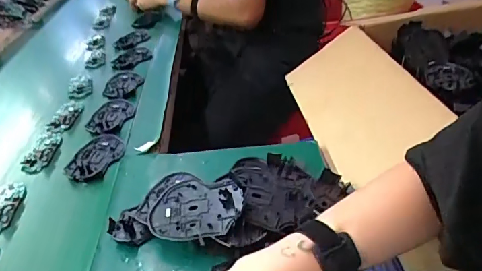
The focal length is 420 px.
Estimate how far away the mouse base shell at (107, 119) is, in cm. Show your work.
Edges: (92, 134), (128, 101)
Actual size ~ 8.8 cm
Size in pixels = sqrt((128 - 92)**2 + (134 - 101)**2) = 49 px
Distance from the camera = focal length * actual size / size in pixels = 420 * 8.8 / 49 = 75.4 cm
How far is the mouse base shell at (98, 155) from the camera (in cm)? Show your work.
Edges: (72, 180), (118, 136)
Actual size ~ 9.9 cm
Size in pixels = sqrt((118 - 72)**2 + (180 - 136)**2) = 64 px
Distance from the camera = focal length * actual size / size in pixels = 420 * 9.9 / 64 = 65.0 cm
